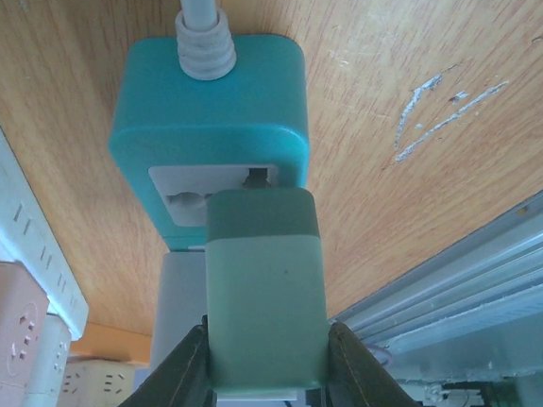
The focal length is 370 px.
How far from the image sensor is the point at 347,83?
0.110 meters

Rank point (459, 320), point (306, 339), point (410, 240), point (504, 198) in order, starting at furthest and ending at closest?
point (459, 320) → point (410, 240) → point (504, 198) → point (306, 339)

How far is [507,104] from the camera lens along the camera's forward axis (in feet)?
0.388

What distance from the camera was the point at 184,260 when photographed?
0.438 ft

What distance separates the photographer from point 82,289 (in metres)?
0.275

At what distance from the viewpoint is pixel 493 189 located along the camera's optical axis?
0.534 ft

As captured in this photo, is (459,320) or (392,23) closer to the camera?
(392,23)

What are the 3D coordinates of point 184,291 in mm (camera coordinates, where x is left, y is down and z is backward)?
(30, 31, -128)

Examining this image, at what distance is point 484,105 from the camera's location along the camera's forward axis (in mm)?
119

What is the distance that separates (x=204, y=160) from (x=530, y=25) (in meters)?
0.089

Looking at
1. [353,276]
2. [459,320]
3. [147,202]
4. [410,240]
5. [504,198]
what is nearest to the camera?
[147,202]

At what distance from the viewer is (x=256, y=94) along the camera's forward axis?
8.5 centimetres

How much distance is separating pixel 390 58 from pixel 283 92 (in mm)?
37

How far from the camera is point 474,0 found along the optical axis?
8.9 cm

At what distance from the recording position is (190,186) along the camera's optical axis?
9.8 cm

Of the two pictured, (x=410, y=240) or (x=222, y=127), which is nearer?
(x=222, y=127)

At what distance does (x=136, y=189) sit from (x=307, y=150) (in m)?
0.046

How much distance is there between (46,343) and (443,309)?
0.304m

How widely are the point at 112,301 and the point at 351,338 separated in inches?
11.05

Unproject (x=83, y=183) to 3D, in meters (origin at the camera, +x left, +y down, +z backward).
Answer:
(0.078, -0.008, -0.153)

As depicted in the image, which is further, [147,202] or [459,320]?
[459,320]

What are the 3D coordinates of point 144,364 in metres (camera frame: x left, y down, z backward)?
(0.148, 0.188, -0.426)

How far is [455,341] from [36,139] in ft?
1.566
